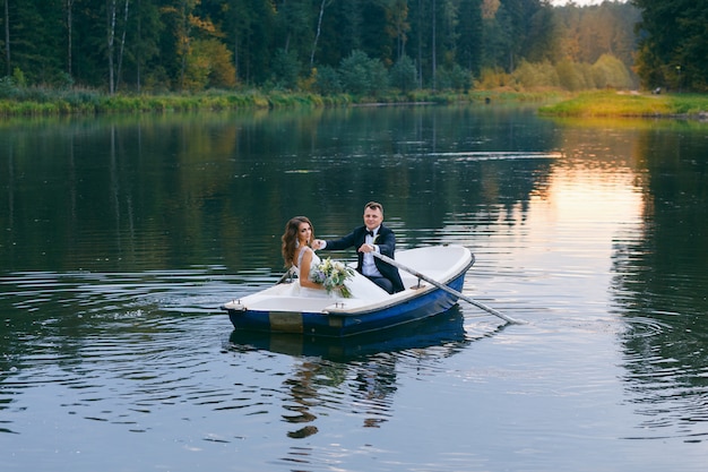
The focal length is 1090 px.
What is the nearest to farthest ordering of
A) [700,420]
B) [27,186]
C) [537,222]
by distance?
1. [700,420]
2. [537,222]
3. [27,186]

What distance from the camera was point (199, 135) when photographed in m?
49.2

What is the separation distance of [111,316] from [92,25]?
69.7m

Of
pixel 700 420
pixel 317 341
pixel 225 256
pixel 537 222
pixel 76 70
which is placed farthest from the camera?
pixel 76 70

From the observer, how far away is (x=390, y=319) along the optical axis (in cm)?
1248

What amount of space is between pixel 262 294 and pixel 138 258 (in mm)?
5319

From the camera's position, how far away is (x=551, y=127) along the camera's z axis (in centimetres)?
5719

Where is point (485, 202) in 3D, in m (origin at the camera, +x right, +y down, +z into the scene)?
(3.08, -0.79, 25.38)

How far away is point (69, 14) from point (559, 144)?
42.2 m

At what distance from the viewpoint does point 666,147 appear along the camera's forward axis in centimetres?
4075

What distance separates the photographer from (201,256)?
17.4 meters

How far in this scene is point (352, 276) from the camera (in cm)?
1241

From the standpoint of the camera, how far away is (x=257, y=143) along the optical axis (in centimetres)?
4469

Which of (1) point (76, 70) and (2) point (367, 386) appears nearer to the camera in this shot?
(2) point (367, 386)

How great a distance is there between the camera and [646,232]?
20.4 meters

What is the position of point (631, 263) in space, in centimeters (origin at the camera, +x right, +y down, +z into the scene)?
(437, 43, 1708)

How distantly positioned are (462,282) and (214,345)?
3.85m

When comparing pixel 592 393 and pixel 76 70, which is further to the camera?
pixel 76 70

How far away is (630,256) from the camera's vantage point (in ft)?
58.3

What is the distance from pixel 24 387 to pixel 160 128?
44.5 meters

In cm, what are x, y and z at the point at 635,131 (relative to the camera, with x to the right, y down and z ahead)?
(1313, -486, 5075)

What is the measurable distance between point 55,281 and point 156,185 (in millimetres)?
13834

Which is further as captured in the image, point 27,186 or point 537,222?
point 27,186
